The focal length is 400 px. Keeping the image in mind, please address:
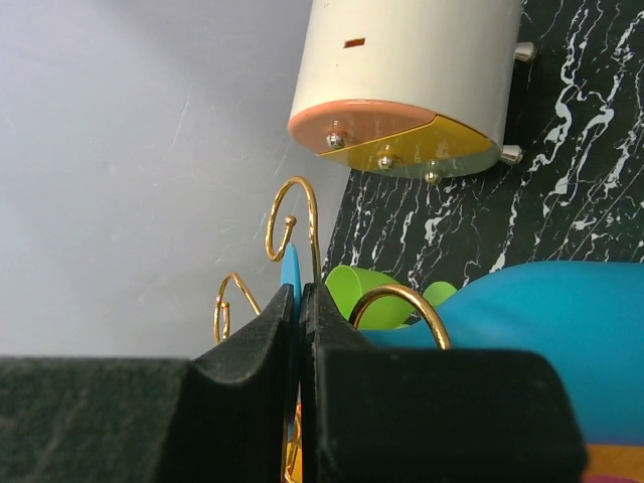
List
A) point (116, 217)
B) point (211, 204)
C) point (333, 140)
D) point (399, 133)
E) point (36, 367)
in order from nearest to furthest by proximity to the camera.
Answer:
1. point (36, 367)
2. point (399, 133)
3. point (333, 140)
4. point (116, 217)
5. point (211, 204)

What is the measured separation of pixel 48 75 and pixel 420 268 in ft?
1.96

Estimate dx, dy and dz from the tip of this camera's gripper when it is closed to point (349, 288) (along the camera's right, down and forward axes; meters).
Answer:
(0.042, 0.037, 0.348)

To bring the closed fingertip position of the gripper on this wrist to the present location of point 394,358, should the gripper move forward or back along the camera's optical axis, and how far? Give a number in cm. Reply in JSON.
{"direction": "back", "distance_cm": 11.5}

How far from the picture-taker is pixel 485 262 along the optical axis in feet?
1.60

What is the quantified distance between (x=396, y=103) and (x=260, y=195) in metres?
0.45

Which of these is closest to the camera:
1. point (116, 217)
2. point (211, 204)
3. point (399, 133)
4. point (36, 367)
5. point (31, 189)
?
point (36, 367)

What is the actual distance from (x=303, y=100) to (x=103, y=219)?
16.81 inches

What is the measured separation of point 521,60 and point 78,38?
60.0 cm

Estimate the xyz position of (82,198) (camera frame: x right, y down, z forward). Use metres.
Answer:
(-0.380, -0.074, 0.620)

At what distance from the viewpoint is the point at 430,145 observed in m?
0.41

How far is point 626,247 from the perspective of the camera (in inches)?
14.24

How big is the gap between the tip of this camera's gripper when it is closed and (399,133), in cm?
28.8

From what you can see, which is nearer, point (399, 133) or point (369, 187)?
point (399, 133)

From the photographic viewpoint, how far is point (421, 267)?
0.58m

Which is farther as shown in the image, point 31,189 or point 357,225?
point 357,225

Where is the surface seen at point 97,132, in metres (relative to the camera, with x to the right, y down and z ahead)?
(-0.346, -0.173, 0.601)

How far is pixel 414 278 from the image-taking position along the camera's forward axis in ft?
1.93

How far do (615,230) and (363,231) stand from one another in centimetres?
40.0

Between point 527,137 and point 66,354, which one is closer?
point 527,137

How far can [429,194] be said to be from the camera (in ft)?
1.93

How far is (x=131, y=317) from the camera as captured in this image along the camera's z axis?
71.5 cm

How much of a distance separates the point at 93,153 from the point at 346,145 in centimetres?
40.9

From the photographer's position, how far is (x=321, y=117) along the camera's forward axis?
39.6cm

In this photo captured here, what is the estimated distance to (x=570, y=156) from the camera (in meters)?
0.42

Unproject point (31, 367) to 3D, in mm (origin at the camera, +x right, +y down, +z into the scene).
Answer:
(-24, 10, 33)

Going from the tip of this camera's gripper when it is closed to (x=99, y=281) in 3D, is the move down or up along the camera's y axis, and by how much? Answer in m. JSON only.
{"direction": "down", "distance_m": 0.045}
